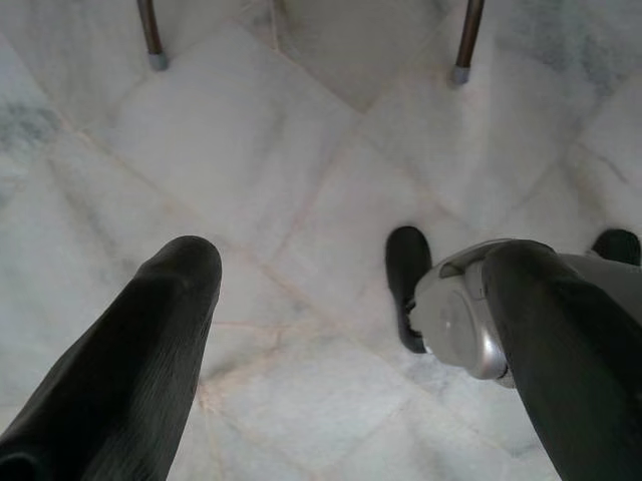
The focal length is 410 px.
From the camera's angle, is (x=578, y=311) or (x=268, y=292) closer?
(x=578, y=311)

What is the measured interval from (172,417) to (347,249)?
1.811ft

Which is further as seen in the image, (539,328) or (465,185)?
(465,185)

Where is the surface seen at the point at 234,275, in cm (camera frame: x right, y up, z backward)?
(-13.8, -5.5, -62.9)

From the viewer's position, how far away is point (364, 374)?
0.627 m

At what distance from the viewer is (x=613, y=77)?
1.970ft

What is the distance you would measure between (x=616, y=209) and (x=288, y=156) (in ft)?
1.634

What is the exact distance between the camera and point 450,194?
0.613m

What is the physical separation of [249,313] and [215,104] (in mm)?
323

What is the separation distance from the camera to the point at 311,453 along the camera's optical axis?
635 millimetres

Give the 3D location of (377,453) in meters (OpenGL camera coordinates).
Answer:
(0.083, -0.334, -0.631)

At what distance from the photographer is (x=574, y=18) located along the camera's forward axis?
60.2cm

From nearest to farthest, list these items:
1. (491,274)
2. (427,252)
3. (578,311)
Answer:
(578,311)
(491,274)
(427,252)

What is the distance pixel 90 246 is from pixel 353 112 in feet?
1.501

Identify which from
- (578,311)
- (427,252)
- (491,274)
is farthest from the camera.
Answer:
(427,252)

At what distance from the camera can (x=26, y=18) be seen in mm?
631

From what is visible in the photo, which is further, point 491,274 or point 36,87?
point 36,87

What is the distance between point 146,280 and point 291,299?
1.826 feet

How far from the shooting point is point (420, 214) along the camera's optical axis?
0.615 meters

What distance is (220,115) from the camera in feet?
2.031

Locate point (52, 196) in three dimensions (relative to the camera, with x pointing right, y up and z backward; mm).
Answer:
(-425, 66, -636)

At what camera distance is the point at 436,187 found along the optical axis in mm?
613

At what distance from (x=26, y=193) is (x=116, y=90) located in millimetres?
217
